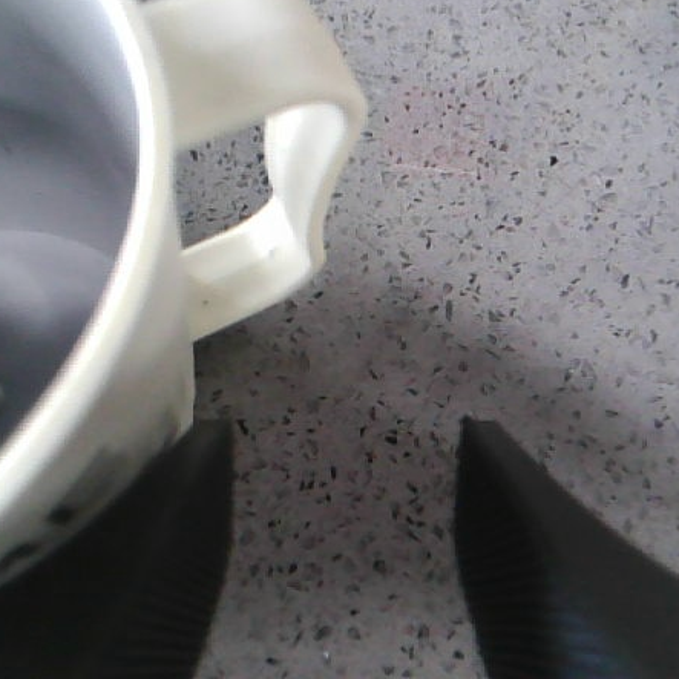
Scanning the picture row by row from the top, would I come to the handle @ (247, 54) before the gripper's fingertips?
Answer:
yes
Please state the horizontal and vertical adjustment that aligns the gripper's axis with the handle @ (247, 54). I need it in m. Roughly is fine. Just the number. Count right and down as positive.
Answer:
(-0.01, -0.07)
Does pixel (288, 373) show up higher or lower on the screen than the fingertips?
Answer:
higher
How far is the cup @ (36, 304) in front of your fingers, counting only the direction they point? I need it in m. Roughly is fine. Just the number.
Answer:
0.05
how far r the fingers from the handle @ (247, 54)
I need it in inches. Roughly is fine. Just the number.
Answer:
3
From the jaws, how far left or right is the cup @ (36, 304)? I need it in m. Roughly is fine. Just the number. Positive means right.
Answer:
-0.07
